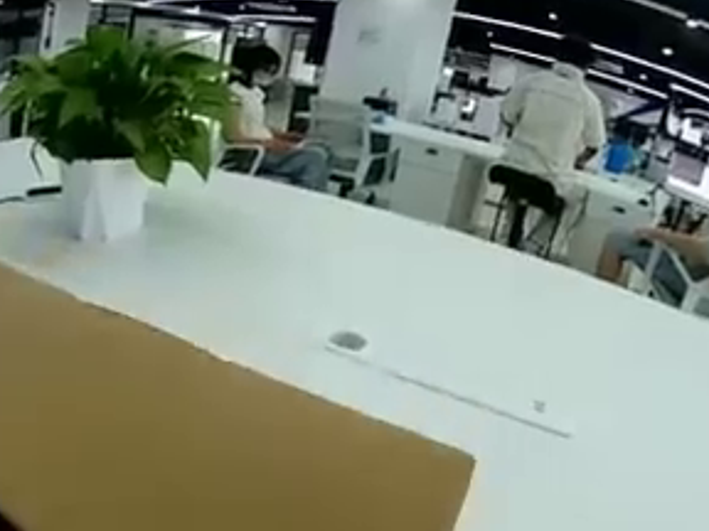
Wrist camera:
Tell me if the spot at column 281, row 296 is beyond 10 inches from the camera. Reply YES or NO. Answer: YES
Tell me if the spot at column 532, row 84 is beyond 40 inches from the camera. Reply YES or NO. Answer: YES
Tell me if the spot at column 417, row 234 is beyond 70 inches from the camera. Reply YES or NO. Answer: NO
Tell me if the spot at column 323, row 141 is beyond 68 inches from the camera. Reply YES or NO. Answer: YES
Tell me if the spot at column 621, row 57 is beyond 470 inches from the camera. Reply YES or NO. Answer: NO
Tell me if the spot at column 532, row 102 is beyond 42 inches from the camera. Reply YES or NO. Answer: YES
